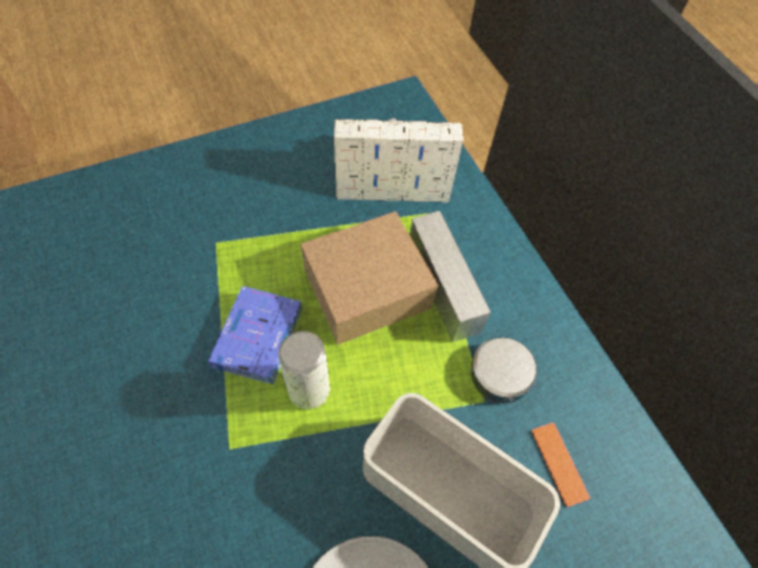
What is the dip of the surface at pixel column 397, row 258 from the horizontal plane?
about 0°
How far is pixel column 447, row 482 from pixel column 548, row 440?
about 14.4 centimetres
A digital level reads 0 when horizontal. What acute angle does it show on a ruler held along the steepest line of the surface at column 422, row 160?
about 90°
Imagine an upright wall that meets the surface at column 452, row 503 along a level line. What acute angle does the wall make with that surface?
about 90°
